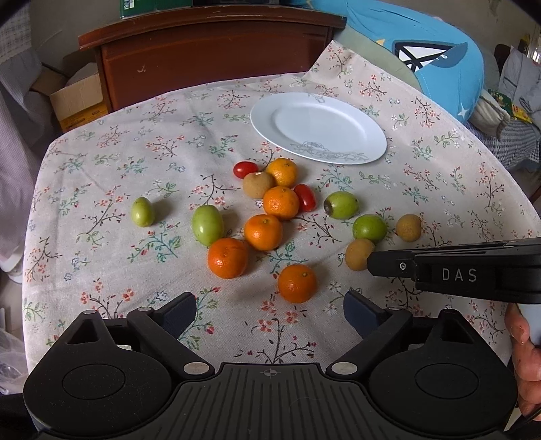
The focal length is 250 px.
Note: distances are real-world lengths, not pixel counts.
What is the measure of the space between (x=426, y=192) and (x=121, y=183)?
386mm

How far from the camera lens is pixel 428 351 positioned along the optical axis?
60mm

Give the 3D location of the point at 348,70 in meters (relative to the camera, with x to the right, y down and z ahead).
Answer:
(0.157, -0.331, 0.416)

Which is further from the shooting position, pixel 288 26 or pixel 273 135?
pixel 288 26

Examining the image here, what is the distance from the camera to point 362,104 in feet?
1.363

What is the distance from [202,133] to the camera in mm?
313

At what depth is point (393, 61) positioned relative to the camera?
12.84 inches

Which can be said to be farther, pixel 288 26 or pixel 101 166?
pixel 288 26

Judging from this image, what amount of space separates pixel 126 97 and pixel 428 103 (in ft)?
1.642

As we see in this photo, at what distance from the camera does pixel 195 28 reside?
29.5 cm

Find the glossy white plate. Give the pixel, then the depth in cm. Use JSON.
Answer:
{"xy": [318, 128], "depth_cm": 34.7}

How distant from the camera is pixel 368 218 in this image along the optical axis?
0.218m

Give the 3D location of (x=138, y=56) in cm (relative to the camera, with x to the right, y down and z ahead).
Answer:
(-21.2, -28.6, 28.9)

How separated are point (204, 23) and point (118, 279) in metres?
0.396

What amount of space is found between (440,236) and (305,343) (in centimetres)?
20.1

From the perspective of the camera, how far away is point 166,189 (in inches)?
9.98

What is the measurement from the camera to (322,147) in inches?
12.39

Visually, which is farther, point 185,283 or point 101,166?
point 101,166
